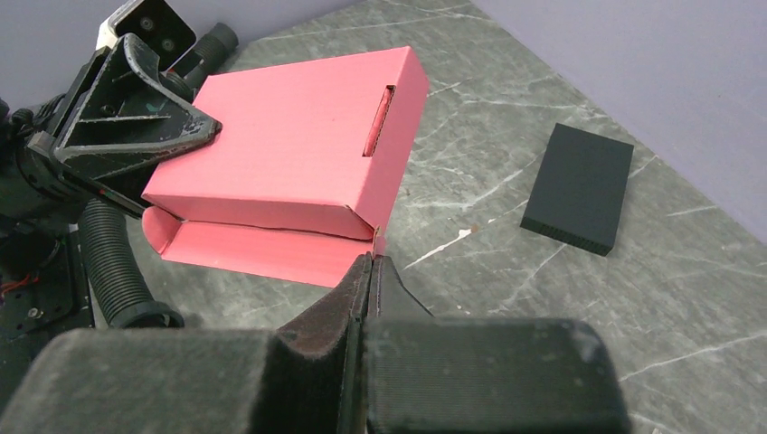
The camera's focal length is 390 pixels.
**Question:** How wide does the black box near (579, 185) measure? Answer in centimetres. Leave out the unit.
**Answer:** 10.1

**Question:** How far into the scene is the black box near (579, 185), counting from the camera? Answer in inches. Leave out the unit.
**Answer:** 18.4

